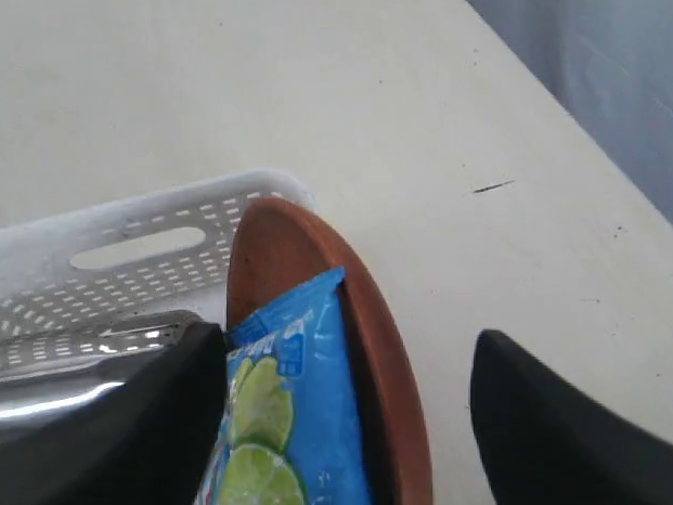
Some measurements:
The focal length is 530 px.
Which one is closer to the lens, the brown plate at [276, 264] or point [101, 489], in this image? point [101, 489]
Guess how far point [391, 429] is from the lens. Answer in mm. 118
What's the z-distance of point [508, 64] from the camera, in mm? 331
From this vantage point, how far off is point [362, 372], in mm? 123
